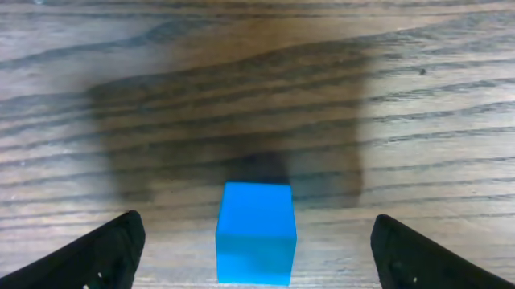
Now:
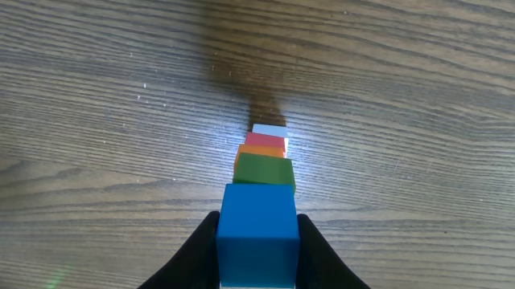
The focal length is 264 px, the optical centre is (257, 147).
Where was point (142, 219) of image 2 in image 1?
out of view
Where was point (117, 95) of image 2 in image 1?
out of view
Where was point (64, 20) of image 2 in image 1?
out of view
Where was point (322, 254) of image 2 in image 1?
on the gripper
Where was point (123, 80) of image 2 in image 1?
out of view
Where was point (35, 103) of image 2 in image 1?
out of view
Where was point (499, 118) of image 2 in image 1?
out of view
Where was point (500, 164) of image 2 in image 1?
out of view
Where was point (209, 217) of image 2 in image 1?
on the gripper
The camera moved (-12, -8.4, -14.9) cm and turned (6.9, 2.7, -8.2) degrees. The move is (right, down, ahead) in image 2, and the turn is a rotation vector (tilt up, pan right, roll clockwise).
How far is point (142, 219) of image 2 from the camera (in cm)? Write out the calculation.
Match in image 1: out of view, so can't triangulate
Depth ≈ 24.5 cm
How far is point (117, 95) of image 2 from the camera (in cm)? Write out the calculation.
Match in image 1: out of view, so can't triangulate
Depth ≈ 20.2 cm
